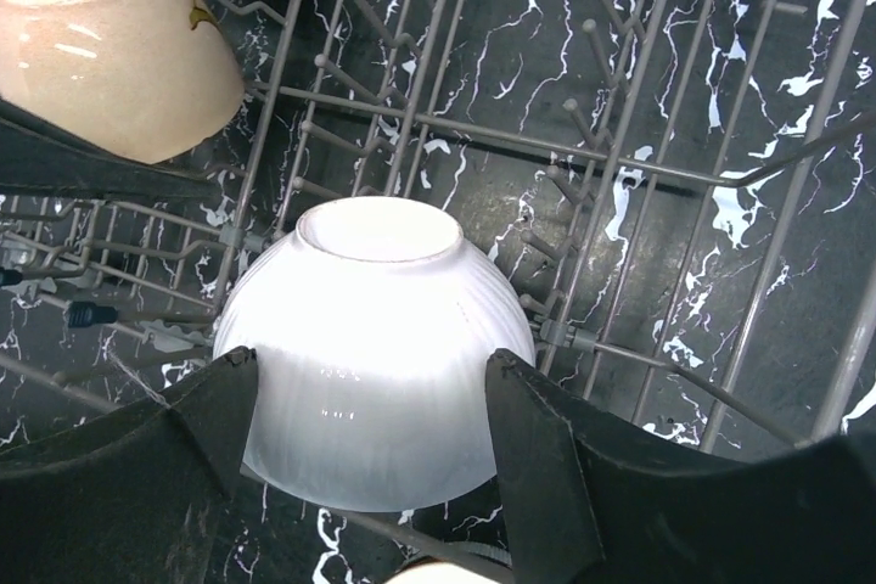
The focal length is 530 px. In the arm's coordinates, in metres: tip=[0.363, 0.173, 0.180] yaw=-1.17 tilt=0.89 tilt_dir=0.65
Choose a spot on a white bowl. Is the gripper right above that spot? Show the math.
White bowl: pixel (371, 309)
Spot straight below the gripper: (368, 359)
Gap right in the picture ~ 0.003 m
Gap up in the picture ~ 0.014 m
Picture right, in the arm's axes = (cos(yaw), sin(yaw)) = (cos(-1.17), sin(-1.17)) = (0.390, -0.921)
Picture up, in the arm's axes = (-sin(yaw), cos(yaw)) = (0.921, 0.390)
Move = gap right * picture right + gap up * picture up = 0.003 * (0.390, -0.921) + 0.014 * (0.921, 0.390) = (0.014, 0.003) m
New position = tip + move = (0.363, 0.173) + (0.014, 0.003) = (0.377, 0.176) m
Length of the move = sqrt(0.014**2 + 0.003**2) = 0.014 m
Lined up (within 0.02 m)? 0.014 < 0.02, so yes
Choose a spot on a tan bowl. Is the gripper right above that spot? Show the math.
Tan bowl: pixel (117, 67)
Spot straight below the gripper: (368, 359)
Gap right in the picture ~ -0.118 m
Gap up in the picture ~ 0.110 m
Picture right, in the arm's axes = (cos(yaw), sin(yaw)) = (cos(-1.17), sin(-1.17)) = (0.390, -0.921)
Picture up, in the arm's axes = (-sin(yaw), cos(yaw)) = (0.921, 0.390)
Move = gap right * picture right + gap up * picture up = -0.118 * (0.390, -0.921) + 0.110 * (0.921, 0.390) = (0.055, 0.152) m
New position = tip + move = (0.363, 0.173) + (0.055, 0.152) = (0.418, 0.325) m
Length of the move = sqrt(0.055**2 + 0.152**2) = 0.162 m
Lined up (within 0.02 m)? 0.162 >= 0.02, so no
